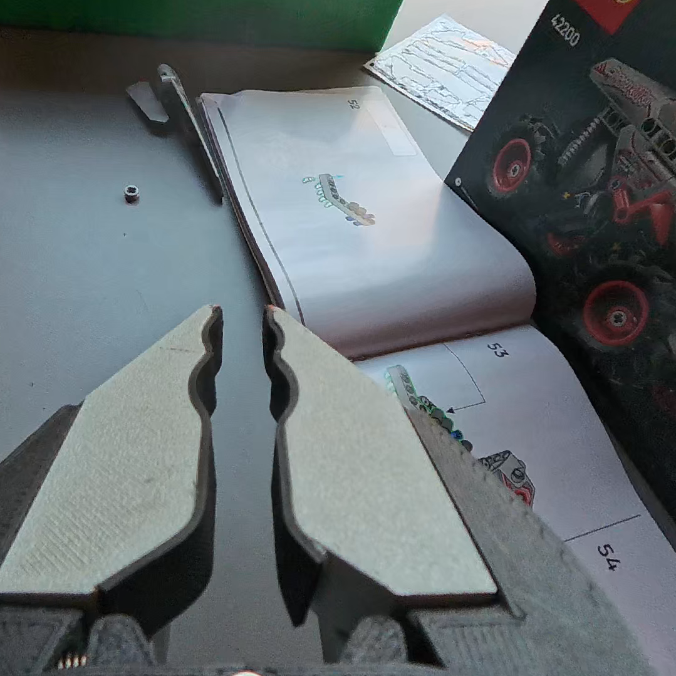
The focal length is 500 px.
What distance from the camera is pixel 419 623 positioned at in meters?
0.063

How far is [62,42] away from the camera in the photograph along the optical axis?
0.302 m

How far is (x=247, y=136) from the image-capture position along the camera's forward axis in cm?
28.6

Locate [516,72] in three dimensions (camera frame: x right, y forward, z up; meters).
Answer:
(0.076, 0.256, 0.120)

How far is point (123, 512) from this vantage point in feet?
0.225

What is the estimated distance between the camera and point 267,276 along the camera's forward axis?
23.5cm

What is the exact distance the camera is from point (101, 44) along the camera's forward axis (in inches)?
12.23

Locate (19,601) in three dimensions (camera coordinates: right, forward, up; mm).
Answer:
(-40, 55, -33)

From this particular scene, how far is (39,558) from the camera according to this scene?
0.060m

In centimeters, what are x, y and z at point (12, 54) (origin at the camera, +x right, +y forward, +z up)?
(-20.2, 28.4, 17.4)

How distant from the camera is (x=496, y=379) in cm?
24.4

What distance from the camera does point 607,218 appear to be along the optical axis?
234 millimetres
